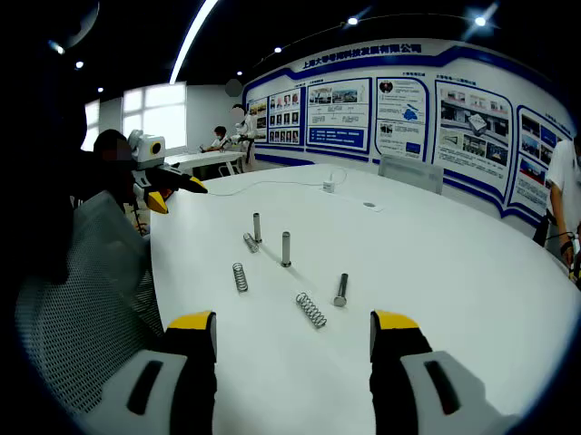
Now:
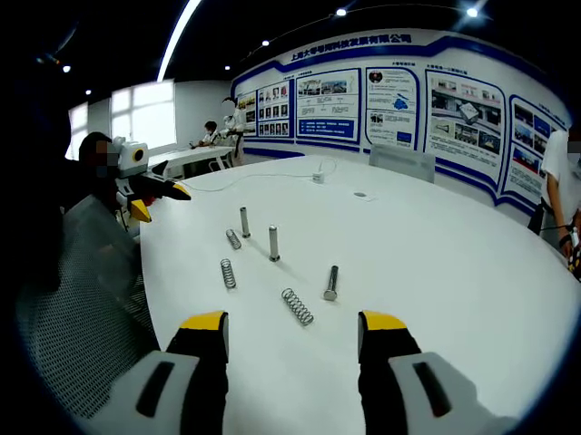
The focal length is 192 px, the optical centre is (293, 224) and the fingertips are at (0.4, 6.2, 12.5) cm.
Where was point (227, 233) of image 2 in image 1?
[244, 236]
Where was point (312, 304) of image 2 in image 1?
[323, 309]
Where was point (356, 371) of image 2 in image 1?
[367, 370]
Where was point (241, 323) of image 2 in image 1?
[251, 326]
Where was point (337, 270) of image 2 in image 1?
[346, 277]
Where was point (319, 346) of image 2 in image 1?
[328, 350]
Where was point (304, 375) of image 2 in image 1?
[315, 377]
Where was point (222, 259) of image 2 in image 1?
[234, 263]
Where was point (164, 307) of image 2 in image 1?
[173, 307]
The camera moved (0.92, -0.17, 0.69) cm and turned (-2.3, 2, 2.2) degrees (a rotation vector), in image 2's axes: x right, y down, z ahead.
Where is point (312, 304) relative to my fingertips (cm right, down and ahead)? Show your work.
Match in image 1: (323, 309)
Lens distortion: small
With the camera's turn undone = (323, 309) rotated by (2.3, -2, -2.2) degrees = (319, 298)
Parallax in x = 319 - 312 = 7 px, too small to triangulate
Estimated depth ≈ 22.0 cm
Right of the camera ≈ 2.3 cm
Down from the camera ≈ 9.9 cm
Offset = (right, down, depth) - fingertips = (2.3, 9.9, 22.0) - (0.4, 6.2, 12.5) = (1.9, 3.7, 9.5) cm
If I closed now, would that point be between the fingertips? no
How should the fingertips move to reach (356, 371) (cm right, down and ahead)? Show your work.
Match in image 1: (367, 370)
Lens distortion: too large to triangulate
Estimated depth ≈ 13.9 cm
Right of the camera ≈ 6.1 cm
Down from the camera ≈ 14.3 cm
Offset = (right, down, depth) - fingertips = (6.1, 14.3, 13.9) - (0.4, 6.2, 12.5) = (5.7, 8.1, 1.4) cm
If I closed now, would that point be between the fingertips? no
